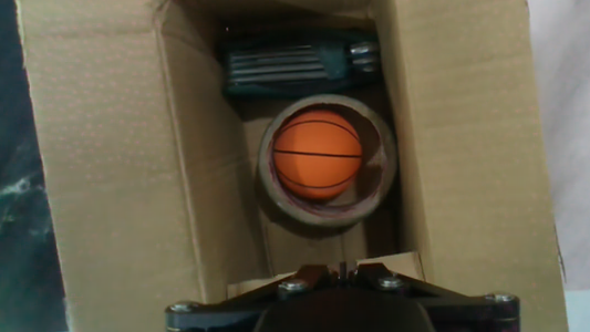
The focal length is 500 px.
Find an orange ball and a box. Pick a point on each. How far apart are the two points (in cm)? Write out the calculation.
Orange ball: at (318, 149), depth ≈ 31.7 cm
Box: at (167, 236), depth ≈ 22.8 cm
Difference in the image plane ≈ 7.2 cm
Depth difference = 31.7 − 22.8 = 8.9 cm
Straight-line distance = √(difference in the image plane² + depth difference²) = √(7.2² + 8.9²) = 11.4 cm
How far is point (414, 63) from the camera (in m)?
0.23
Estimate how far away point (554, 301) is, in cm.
21.9
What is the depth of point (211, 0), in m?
0.28
